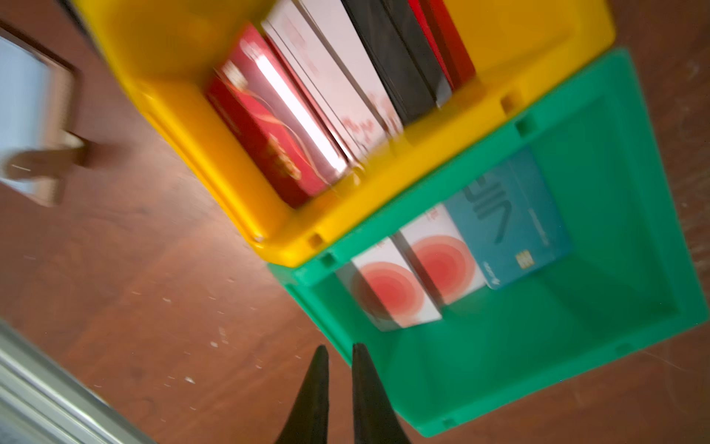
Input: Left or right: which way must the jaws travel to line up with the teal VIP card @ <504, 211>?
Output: right
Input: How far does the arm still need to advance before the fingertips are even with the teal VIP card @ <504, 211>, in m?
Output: 0.075 meters
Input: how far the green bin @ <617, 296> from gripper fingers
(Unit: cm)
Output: 14.4 centimeters
